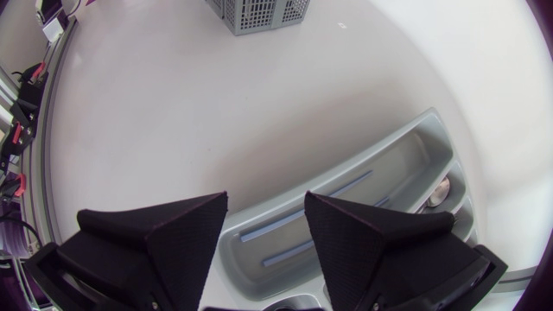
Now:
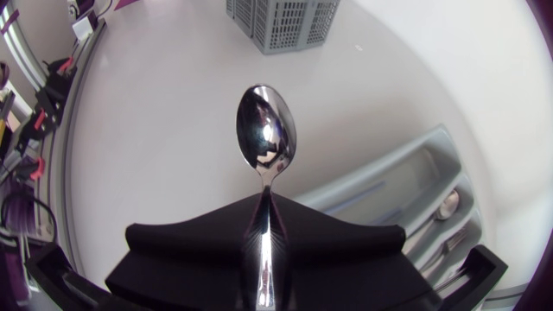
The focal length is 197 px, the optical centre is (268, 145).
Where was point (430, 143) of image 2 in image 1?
[421, 128]
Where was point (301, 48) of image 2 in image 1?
[276, 27]
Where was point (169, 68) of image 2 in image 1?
[139, 61]
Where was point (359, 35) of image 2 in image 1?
[342, 12]
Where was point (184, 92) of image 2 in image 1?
[154, 85]
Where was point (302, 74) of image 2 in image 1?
[280, 56]
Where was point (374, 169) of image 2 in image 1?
[360, 161]
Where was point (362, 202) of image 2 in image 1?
[348, 193]
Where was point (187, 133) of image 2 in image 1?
[159, 130]
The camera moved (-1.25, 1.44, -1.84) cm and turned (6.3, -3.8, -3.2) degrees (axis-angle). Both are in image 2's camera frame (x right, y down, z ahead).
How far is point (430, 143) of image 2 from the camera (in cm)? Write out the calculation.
Match in image 1: (421, 128)
Lens distortion: too large to triangulate
Depth by eye ≈ 24.9 cm
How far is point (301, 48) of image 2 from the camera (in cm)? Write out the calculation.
Match in image 1: (276, 27)
Lens distortion: too large to triangulate
Depth by eye ≈ 33.7 cm
